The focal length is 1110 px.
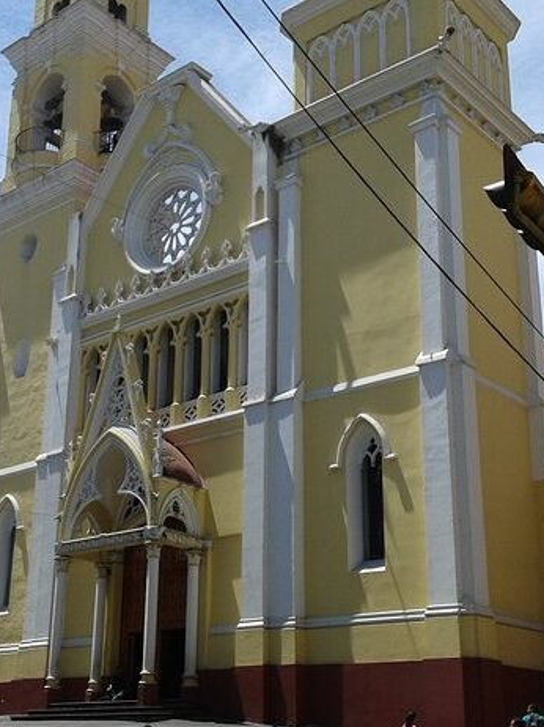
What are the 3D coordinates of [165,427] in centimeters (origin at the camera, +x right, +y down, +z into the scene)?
(-279, 167, 2916)

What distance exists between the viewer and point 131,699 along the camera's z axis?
26822 mm

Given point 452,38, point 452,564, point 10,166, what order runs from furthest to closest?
1. point 10,166
2. point 452,38
3. point 452,564

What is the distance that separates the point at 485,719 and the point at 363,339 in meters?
8.69

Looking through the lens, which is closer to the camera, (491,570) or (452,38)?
(491,570)

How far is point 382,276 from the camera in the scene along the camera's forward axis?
25.8 m

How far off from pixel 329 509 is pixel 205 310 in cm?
728

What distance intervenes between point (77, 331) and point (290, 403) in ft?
30.4

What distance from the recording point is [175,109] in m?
32.4

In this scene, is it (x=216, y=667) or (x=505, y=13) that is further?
(x=505, y=13)

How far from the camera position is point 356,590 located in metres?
24.0

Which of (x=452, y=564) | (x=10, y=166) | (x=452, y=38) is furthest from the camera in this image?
(x=10, y=166)

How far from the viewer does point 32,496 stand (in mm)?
32252

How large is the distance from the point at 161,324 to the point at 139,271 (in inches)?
78.1

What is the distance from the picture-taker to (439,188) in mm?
25333

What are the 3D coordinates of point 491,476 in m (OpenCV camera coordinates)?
(4.70, 2.41, 24.15)

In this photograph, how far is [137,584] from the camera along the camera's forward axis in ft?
94.5

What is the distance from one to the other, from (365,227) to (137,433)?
7499mm

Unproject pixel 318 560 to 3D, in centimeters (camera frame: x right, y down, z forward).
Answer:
(103, 441, 2492)

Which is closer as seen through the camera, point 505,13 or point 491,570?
point 491,570

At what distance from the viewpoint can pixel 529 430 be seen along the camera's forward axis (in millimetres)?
26236

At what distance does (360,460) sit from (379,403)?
4.48 feet

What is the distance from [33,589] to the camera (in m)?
30.6
